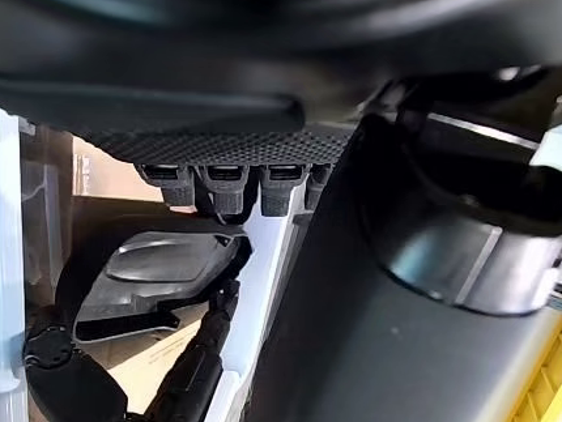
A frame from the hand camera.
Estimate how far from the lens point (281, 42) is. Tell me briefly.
Maybe 4.8 centimetres.
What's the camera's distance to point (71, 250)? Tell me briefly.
32.8 centimetres from the camera.
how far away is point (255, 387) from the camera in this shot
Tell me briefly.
8.4 centimetres from the camera.
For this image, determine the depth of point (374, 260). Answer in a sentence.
It's about 5.8 centimetres away.
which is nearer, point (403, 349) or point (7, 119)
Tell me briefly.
Point (403, 349), by the look of it.
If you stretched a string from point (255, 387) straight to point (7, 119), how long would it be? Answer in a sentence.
That's roughly 19.5 centimetres.
